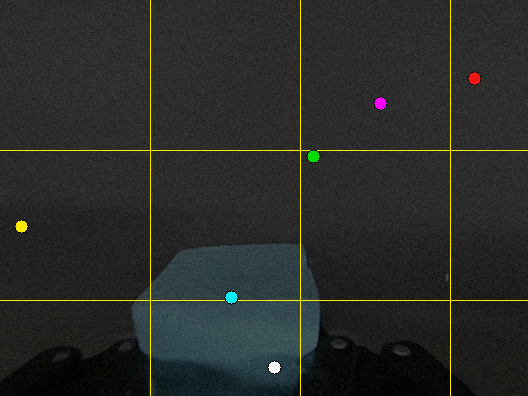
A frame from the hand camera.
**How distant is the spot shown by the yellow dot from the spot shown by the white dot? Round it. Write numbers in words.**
fourteen centimetres

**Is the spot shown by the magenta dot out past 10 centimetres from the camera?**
yes

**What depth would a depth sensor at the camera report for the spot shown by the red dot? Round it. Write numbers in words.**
fourteen centimetres

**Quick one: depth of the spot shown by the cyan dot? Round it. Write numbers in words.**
eleven centimetres

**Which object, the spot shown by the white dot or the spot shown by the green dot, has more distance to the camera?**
the spot shown by the green dot

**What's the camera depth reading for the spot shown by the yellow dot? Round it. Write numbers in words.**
sixteen centimetres

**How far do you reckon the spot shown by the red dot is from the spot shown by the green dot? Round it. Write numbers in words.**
eight centimetres

